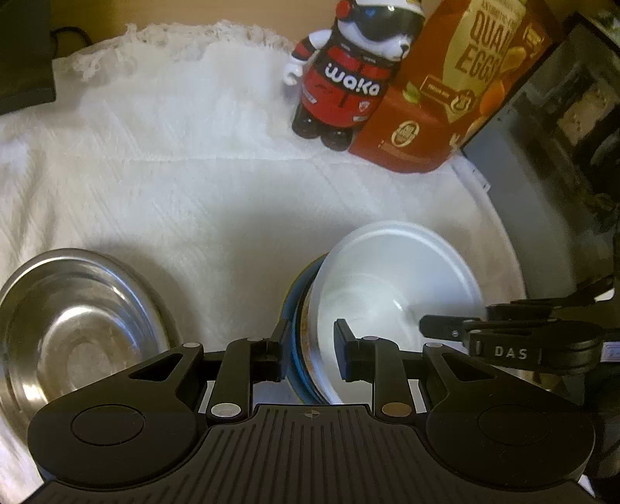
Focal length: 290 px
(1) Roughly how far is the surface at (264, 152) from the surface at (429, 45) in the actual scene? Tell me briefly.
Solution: Approximately 24 centimetres.
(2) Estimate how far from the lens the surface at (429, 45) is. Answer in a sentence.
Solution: It's roughly 23 centimetres from the lens.
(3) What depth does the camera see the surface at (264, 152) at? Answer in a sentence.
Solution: The depth is 34 centimetres.
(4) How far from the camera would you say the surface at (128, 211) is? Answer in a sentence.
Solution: The surface at (128, 211) sits about 26 centimetres away.
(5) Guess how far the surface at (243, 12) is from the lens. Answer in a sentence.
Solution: I'd say 26 centimetres.
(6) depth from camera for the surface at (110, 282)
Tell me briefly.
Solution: Around 19 centimetres.
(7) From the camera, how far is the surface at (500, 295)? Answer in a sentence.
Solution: I'd say 39 centimetres.
